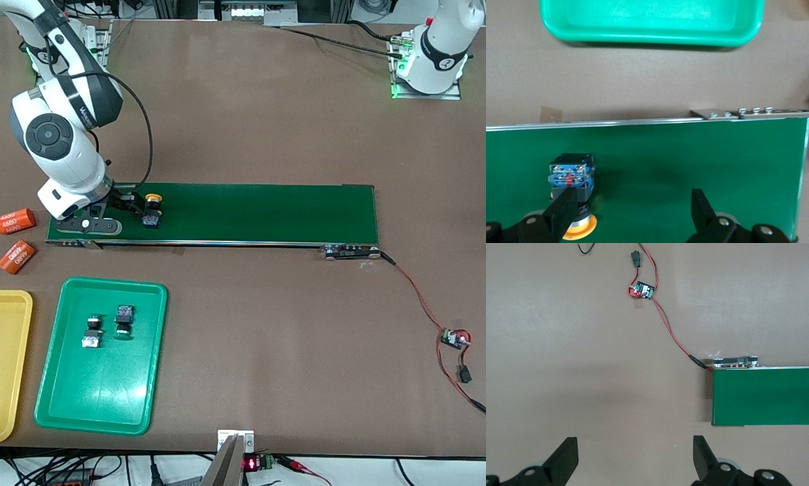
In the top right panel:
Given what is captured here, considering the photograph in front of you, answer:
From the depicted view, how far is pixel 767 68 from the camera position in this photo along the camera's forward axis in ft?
0.840

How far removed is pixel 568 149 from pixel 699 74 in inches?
7.20

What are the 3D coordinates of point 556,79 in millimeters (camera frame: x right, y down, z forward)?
(-121, -57, 255)

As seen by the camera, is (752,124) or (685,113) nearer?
(752,124)

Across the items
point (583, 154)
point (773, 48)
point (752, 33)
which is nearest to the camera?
point (583, 154)

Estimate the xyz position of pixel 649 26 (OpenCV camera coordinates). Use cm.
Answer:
(0.1, -11.9, 24.3)

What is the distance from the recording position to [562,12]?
0.764ft

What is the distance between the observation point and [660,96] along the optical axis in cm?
26.1

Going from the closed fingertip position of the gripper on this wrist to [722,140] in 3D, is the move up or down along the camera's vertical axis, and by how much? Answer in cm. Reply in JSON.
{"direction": "up", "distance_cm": 4.2}

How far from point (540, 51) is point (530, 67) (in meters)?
0.024

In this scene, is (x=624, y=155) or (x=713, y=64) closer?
(x=624, y=155)

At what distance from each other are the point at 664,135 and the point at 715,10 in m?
0.171

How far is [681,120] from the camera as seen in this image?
0.662ft

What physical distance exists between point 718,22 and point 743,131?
0.140m

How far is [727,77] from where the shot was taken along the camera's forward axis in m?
0.257

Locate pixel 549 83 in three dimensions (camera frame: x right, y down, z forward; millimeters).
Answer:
(-131, -51, 256)

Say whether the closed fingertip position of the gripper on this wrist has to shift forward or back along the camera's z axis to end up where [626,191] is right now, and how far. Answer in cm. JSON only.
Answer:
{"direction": "forward", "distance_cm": 4.6}

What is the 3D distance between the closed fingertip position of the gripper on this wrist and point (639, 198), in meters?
0.053

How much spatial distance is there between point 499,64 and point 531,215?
22.9 centimetres

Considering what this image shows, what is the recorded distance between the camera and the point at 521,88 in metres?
0.257

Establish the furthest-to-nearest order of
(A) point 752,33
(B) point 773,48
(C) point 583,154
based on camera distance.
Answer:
(B) point 773,48 > (A) point 752,33 > (C) point 583,154

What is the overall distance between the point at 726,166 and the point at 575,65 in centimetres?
21.8

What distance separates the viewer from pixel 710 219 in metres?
0.111

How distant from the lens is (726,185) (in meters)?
0.212

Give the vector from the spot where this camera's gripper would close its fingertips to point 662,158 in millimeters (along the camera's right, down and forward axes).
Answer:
(25, -22, 40)

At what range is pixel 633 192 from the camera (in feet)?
0.690

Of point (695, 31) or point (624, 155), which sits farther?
point (695, 31)
